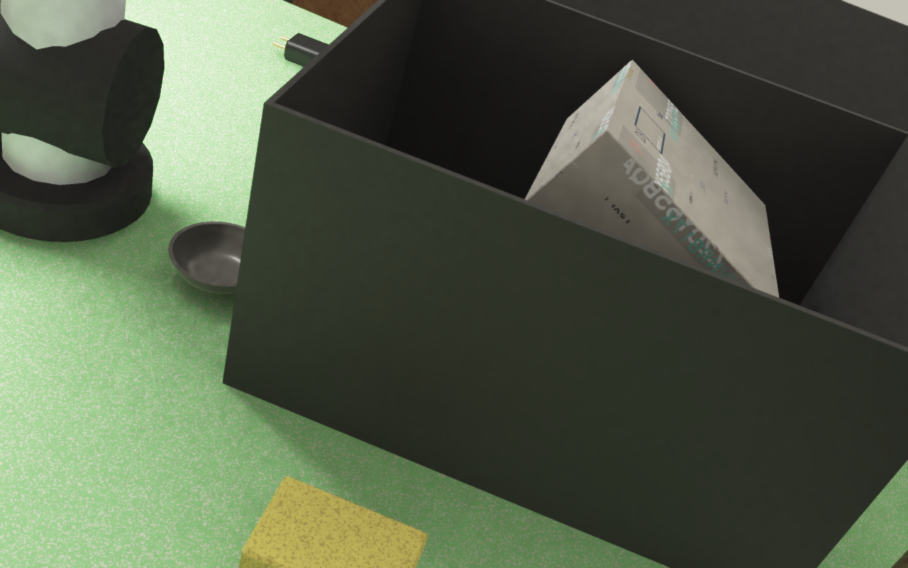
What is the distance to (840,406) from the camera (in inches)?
20.30

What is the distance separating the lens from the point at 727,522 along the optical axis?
58.6cm

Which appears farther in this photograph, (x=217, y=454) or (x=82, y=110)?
(x=82, y=110)

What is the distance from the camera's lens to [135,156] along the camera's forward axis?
760 mm

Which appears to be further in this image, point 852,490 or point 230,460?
point 230,460

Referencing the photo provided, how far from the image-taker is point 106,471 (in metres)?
0.568

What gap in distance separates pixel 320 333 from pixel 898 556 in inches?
17.62

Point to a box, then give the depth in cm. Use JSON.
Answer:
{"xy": [655, 182], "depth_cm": 55.9}

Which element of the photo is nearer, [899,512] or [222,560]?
[222,560]

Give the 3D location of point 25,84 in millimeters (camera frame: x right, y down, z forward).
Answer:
(-294, -136, 646)

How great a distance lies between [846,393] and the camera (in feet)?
1.673

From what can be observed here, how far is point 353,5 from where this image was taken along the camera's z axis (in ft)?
8.799

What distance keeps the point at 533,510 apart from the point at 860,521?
0.856 ft

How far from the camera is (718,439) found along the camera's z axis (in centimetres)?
55.2

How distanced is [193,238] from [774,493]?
17.97 inches

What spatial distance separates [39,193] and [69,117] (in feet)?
0.249

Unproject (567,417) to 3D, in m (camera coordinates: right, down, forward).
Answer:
(0.069, 0.081, 0.575)

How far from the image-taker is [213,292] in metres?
0.696
